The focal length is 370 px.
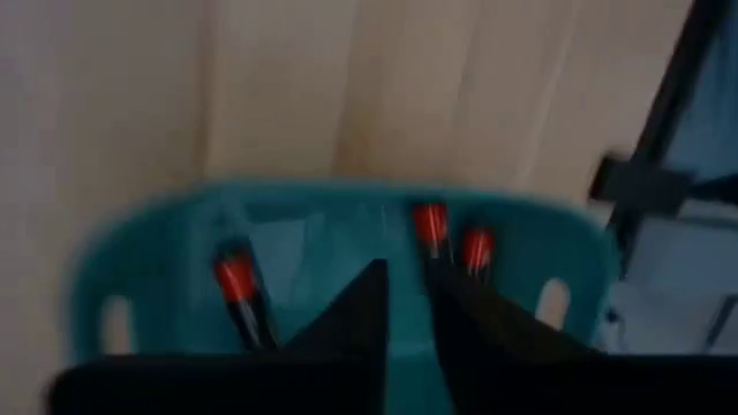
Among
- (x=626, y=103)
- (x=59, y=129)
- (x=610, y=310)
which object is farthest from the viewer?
(x=610, y=310)

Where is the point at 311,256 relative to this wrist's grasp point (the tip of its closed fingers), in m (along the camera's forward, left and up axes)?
(0.047, 0.035, 0.000)

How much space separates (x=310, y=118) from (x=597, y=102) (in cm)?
13.4

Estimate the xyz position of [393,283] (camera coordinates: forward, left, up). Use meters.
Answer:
(0.170, -0.010, -0.033)

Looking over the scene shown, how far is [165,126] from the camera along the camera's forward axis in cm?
13.1

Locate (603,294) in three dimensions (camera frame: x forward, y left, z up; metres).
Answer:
(0.123, -0.077, -0.028)

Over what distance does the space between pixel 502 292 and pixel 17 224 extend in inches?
7.31

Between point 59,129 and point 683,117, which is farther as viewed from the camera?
point 683,117

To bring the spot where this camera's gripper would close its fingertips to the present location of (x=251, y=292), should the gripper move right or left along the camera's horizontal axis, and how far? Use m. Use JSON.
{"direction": "left", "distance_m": 0.056}

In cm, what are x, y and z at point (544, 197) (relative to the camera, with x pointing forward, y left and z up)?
(18.3, -8.5, 0.7)

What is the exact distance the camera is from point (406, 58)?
0.145 metres

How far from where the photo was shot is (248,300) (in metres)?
0.142

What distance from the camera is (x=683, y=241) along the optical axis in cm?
21.6

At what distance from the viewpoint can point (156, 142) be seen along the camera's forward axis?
132 millimetres

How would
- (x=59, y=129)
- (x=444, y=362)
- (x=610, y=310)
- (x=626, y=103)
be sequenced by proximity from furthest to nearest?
1. (x=610, y=310)
2. (x=626, y=103)
3. (x=59, y=129)
4. (x=444, y=362)

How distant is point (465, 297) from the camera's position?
0.078 metres

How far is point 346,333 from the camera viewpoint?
0.063 meters

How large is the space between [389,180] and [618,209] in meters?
0.125

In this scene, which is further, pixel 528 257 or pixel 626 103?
pixel 626 103

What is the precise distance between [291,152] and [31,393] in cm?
14.1

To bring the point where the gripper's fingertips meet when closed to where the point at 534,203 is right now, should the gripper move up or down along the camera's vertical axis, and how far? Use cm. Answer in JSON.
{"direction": "up", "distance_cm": 2.2}

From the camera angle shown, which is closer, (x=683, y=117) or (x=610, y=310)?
(x=683, y=117)

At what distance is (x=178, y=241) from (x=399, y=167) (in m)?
0.090

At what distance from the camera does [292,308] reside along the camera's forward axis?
0.160 m

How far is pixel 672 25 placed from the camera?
0.562ft

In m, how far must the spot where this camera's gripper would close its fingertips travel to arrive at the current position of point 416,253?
0.059
